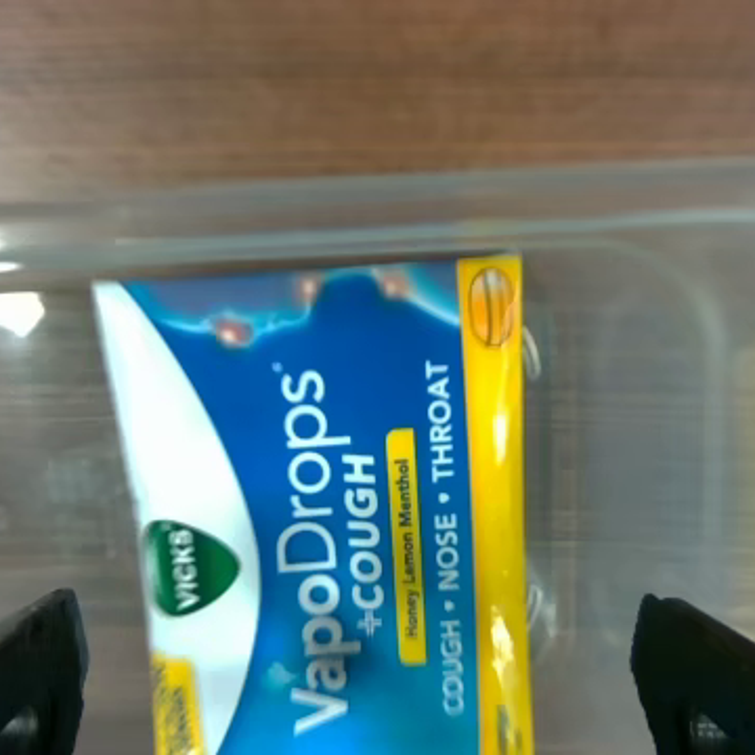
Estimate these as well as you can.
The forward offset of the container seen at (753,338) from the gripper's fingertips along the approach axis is 8 cm.
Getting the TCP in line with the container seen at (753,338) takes 9 cm to the right and 1 cm up.
